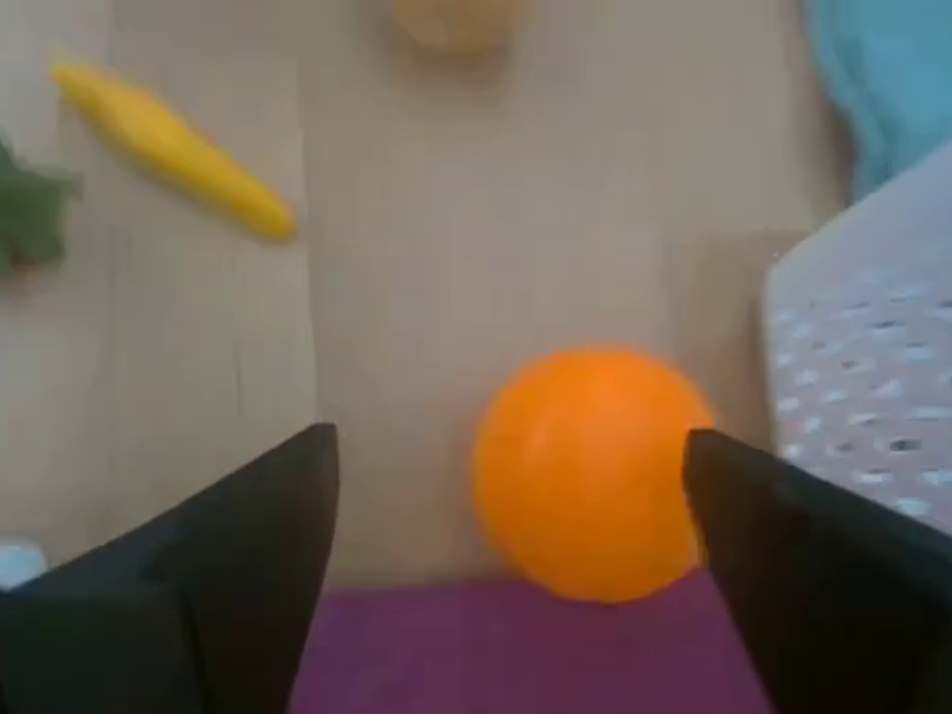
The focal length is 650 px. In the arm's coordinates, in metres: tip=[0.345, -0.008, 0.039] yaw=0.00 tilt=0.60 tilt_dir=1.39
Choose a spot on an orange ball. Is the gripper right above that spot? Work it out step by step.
Orange ball: pixel (588, 422)
Where the gripper would land: (496, 472)
Gap right in the image ≈ 0.016 m
Gap up in the image ≈ 0.009 m
Image right, in the arm's axes = (cos(yaw), sin(yaw)) = (cos(0.00), sin(0.00)) = (1.000, 0.000)
Image up, in the arm's axes = (-sin(yaw), cos(yaw)) = (0.000, 1.000)
Move = gap right * image right + gap up * image up = 0.016 * (1.000, 0.000) + 0.009 * (0.000, 1.000) = (0.016, 0.009) m
New position = tip + move = (0.345, -0.008) + (0.016, 0.009) = (0.361, 0.001) m
Length of the move = sqrt(0.016^2 + 0.009^2) = 0.018 m
Lined up (within 0.02 m)? 0.018 < 0.02, so yes
